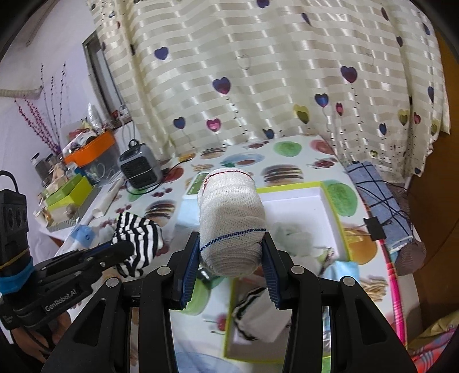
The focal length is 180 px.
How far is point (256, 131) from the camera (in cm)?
60.7
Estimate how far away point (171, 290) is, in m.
0.07
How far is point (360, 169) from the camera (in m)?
0.53
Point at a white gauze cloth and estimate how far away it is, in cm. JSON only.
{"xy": [231, 211], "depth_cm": 11.0}
